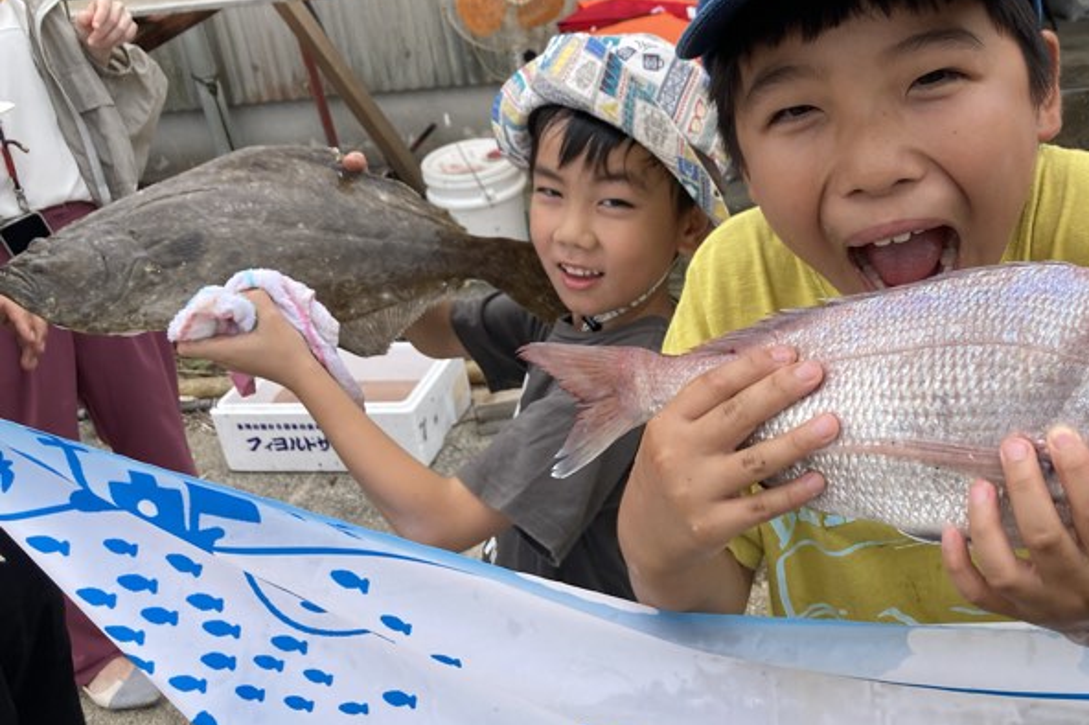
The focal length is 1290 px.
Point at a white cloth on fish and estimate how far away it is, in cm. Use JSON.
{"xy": [245, 317], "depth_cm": 146.2}
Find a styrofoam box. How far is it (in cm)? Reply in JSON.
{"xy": [389, 403], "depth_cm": 250.9}
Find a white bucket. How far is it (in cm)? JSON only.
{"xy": [477, 188], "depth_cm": 312.8}
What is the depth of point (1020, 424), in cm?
114.9
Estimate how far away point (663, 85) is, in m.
1.525
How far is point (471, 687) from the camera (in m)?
1.351
